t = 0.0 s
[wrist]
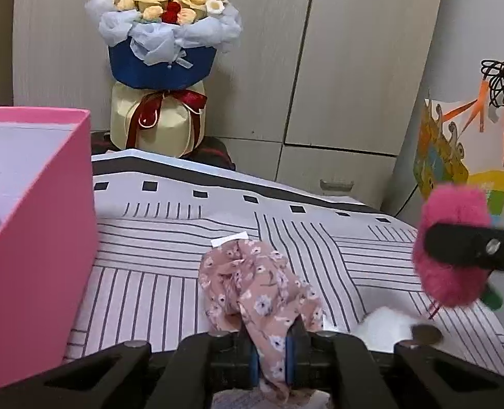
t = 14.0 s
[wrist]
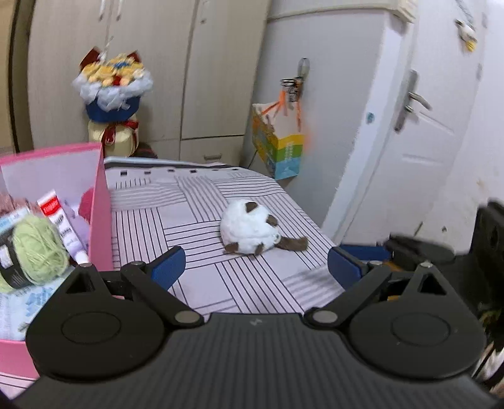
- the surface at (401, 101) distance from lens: 0.61 meters.
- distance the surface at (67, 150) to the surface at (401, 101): 0.86 meters.
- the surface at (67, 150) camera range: 0.26 meters.
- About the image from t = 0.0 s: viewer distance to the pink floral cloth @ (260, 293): 0.12 meters.
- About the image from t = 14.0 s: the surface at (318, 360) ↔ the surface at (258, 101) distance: 1.17 meters.
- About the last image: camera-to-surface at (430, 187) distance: 1.00 meters.
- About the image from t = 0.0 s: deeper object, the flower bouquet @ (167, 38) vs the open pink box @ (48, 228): The flower bouquet.
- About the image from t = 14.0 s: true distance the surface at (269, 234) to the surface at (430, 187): 1.16 meters.
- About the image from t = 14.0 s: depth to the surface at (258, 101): 1.10 meters.
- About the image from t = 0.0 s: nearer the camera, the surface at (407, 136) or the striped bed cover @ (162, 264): The striped bed cover @ (162, 264).
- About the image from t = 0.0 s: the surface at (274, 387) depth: 0.12 meters.
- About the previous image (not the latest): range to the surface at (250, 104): 0.92 meters.
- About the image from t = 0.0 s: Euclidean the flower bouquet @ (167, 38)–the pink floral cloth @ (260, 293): 0.53 meters.
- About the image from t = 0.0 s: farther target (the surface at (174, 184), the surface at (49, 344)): The surface at (174, 184).
